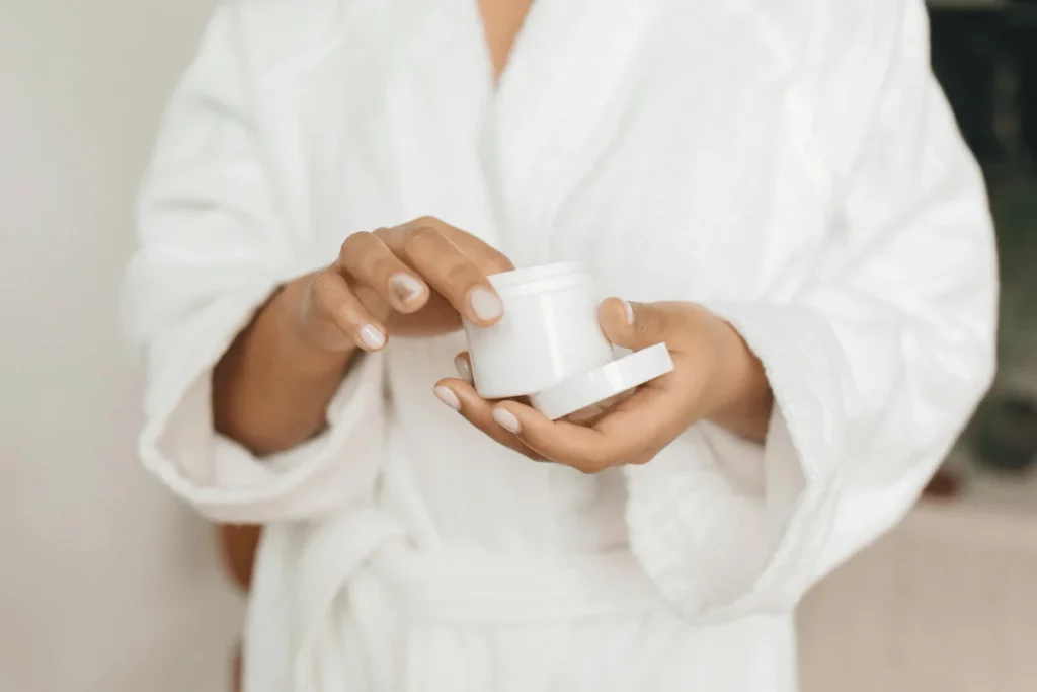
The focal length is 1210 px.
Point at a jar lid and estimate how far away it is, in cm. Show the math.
Pixel: (604, 382)
Opposite edges: (536, 408), (668, 356)
Apparent size = √((668 - 536)² + (408 - 356)²) = 142 px
Physical size ≈ 6.7 cm
Depth = focal length · physical size / apparent size = 1210 · 6.7 / 142 = 57.1 cm
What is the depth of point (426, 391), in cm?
75.3
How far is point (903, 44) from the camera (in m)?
0.76
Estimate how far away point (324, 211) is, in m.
0.76
